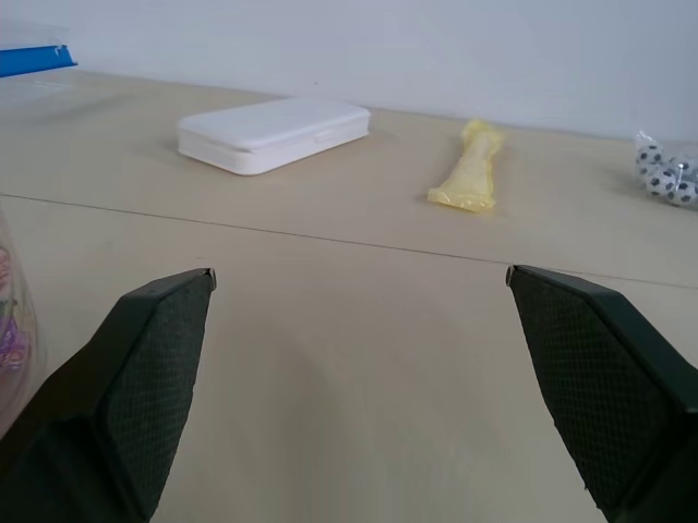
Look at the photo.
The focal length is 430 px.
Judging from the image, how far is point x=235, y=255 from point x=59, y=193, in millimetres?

Approximately 137 millimetres

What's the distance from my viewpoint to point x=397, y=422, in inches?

Approximately 5.8 inches

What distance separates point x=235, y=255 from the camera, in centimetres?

Approximately 23.5 centimetres

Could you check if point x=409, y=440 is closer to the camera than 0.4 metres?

Yes

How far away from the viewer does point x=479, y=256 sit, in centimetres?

Approximately 25.9 centimetres

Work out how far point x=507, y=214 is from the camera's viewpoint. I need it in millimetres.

Approximately 319 millimetres

